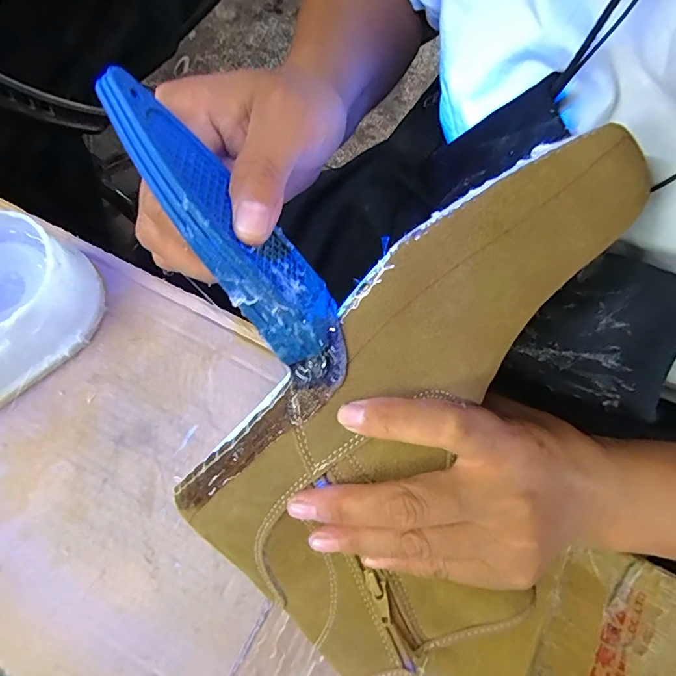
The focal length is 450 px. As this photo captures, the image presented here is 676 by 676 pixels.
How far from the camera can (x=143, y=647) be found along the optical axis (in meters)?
0.261

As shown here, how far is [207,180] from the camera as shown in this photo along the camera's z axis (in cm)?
16.9

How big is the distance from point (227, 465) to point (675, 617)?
28.6 cm

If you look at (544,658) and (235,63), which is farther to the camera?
(235,63)

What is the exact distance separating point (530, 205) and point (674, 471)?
0.166 meters

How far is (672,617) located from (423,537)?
0.203 meters

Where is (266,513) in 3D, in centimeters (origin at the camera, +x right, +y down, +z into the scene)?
(-3.3, 8.2, 20.9)

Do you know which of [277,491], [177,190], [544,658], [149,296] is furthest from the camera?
[149,296]

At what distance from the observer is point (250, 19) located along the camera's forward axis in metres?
1.399

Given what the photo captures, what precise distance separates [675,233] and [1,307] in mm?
367

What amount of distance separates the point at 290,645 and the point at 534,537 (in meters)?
0.167

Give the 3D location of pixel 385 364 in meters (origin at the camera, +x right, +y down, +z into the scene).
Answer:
(0.020, 0.011, 0.185)

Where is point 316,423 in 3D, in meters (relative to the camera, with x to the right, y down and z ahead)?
(-0.009, 0.037, 0.196)

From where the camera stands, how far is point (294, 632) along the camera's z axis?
268mm

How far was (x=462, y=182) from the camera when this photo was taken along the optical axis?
28.7 centimetres

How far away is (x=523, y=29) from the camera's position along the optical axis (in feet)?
0.719

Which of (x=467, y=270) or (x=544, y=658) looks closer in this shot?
(x=467, y=270)

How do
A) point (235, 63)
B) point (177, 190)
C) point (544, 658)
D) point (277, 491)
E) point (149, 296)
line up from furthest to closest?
point (235, 63) > point (149, 296) > point (544, 658) > point (277, 491) > point (177, 190)

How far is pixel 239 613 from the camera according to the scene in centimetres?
26.8

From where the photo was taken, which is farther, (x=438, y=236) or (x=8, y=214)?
(x=8, y=214)

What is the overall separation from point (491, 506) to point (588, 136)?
5.84 inches

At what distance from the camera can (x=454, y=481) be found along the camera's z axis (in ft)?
0.621

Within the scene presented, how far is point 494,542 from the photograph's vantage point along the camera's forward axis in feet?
0.621
